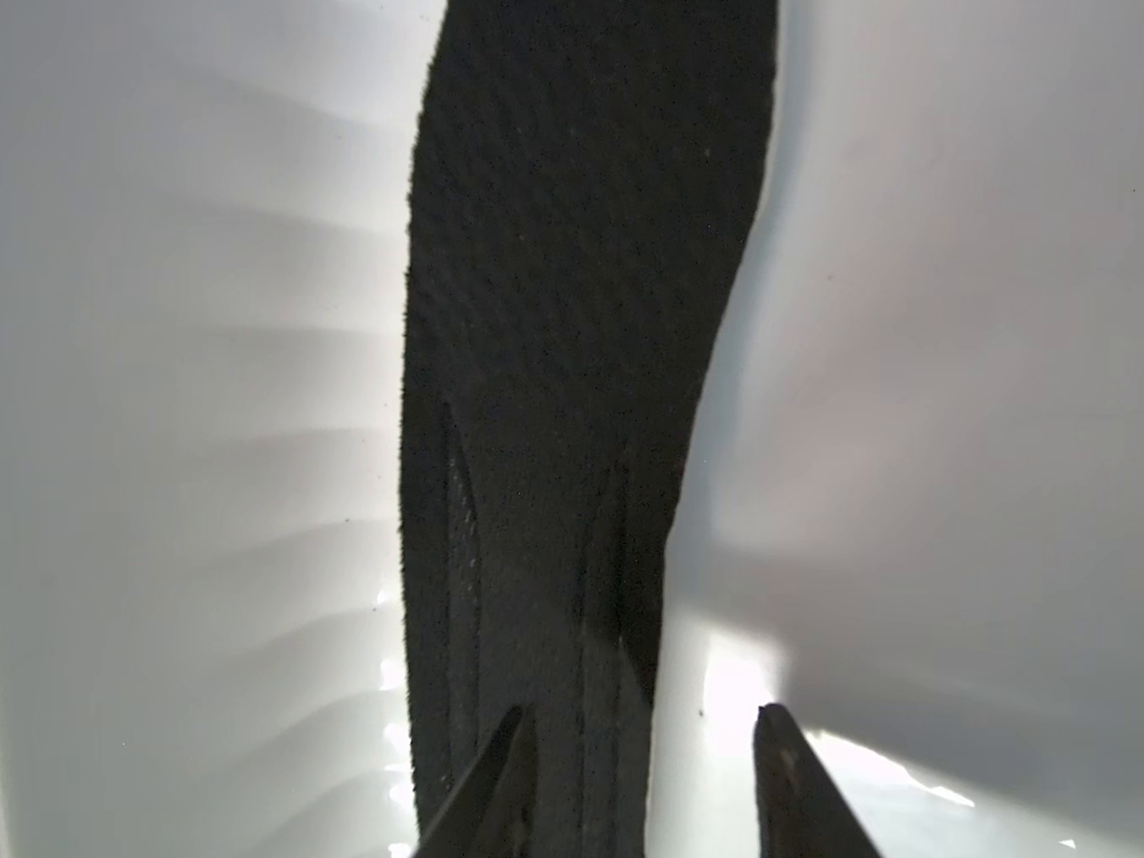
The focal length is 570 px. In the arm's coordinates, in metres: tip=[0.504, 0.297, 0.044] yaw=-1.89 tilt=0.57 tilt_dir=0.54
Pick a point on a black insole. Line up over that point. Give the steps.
Black insole: at (604, 69)
Where the gripper would land: (696, 676)
Error right in the picture: about -0.014 m
Error up in the picture: about 0.105 m
Picture right, in the arm's axes = (cos(yaw), sin(yaw)) = (cos(-1.89), sin(-1.89)) = (-0.314, -0.949)
Picture up, in the arm's axes = (-sin(yaw), cos(yaw)) = (0.949, -0.314)
Move = error right * picture right + error up * picture up = -0.014 * (-0.314, -0.949) + 0.105 * (0.949, -0.314) = (0.104, -0.020) m
Goal = tip + move = (0.504, 0.297) + (0.104, -0.020) = (0.608, 0.277) m
Distance to move = sqrt(0.104^2 + (-0.020)^2) = 0.106 m
Lined up before the move (within 0.02 m)? 0.106 >= 0.02, so no
